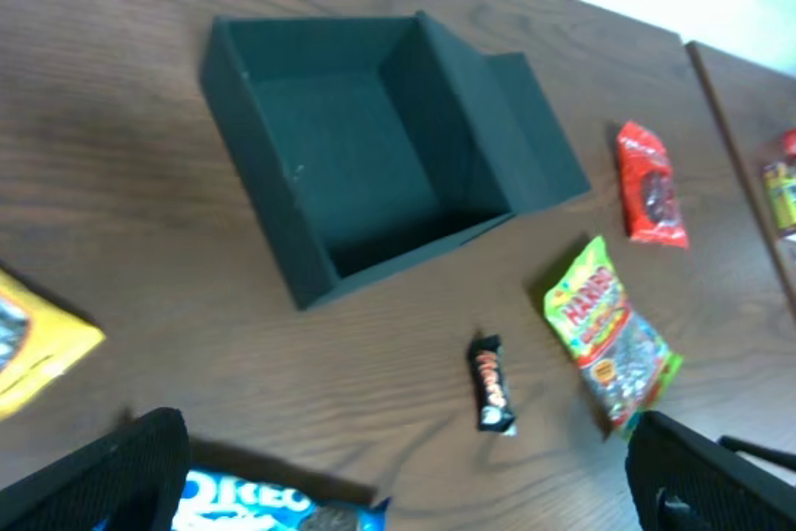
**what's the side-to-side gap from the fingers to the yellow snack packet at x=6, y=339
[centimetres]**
left: 21.2

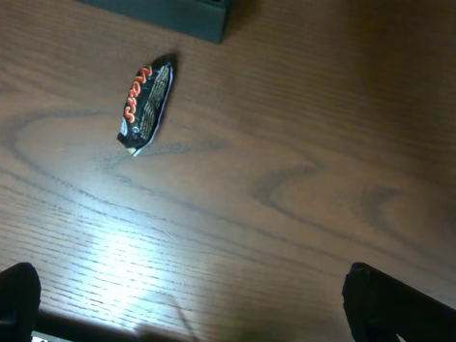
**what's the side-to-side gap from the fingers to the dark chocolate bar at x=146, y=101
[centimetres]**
left: 3.5

